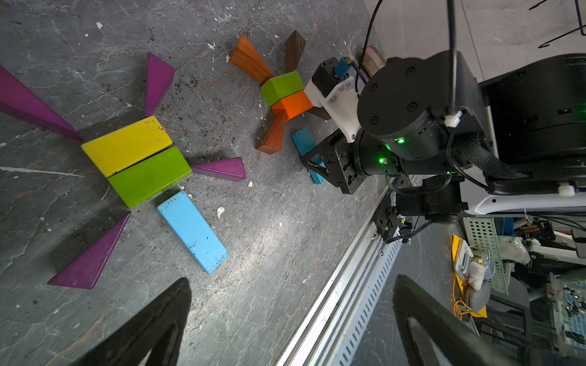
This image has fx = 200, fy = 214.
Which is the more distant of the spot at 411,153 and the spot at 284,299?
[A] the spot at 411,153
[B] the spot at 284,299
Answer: B
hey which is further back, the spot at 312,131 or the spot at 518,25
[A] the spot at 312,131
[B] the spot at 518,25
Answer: B
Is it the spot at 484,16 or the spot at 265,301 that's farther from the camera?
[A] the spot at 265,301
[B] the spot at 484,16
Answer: B
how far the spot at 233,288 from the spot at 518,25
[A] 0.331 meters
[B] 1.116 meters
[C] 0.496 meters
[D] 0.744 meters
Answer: D
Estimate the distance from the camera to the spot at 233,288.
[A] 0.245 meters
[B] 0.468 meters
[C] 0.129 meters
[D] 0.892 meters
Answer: A
